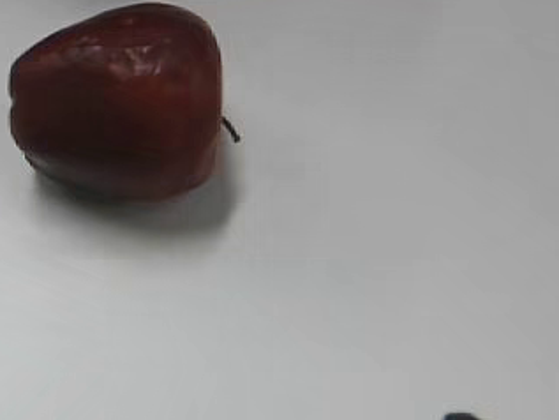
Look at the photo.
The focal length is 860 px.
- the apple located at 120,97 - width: 7cm
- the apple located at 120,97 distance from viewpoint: 28cm
